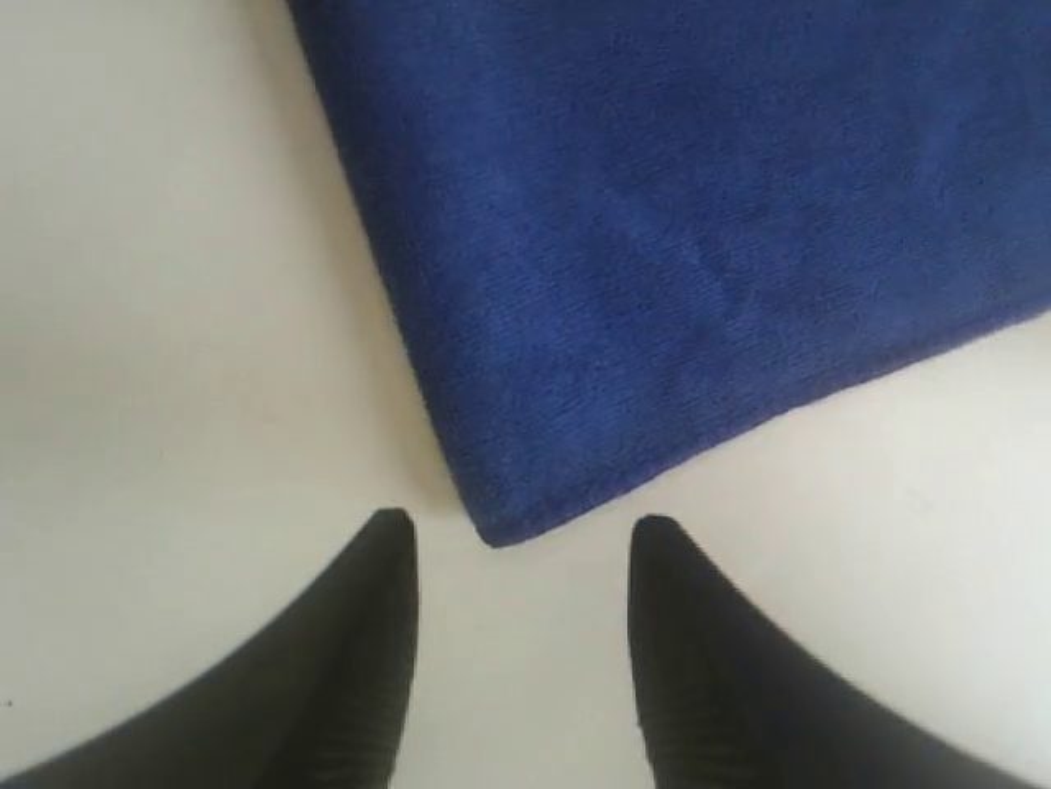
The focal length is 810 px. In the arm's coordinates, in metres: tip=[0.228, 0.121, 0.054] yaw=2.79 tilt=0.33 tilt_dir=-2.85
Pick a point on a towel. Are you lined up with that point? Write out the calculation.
Towel: pixel (690, 245)
Where the gripper would land: (468, 497)
Gap right in the image ≈ 0.047 m
Gap up in the image ≈ 0.048 m
Image right, in the arm's axes = (cos(yaw), sin(yaw)) = (cos(2.79), sin(2.79)) = (-0.939, 0.344)
Image up, in the arm's axes = (-sin(yaw), cos(yaw)) = (-0.344, -0.939)
Move = gap right · image right + gap up · image up = 0.047 · (-0.939, 0.344) + 0.048 · (-0.344, -0.939) = (-0.061, -0.029) m
Target = tip + move = (0.228, 0.121) + (-0.061, -0.029) = (0.167, 0.092) m
Length of the move = √((-0.061)² + (-0.029)²) = 0.068 m
Lined up (within 0.02 m)? 0.068 ≥ 0.02, so no
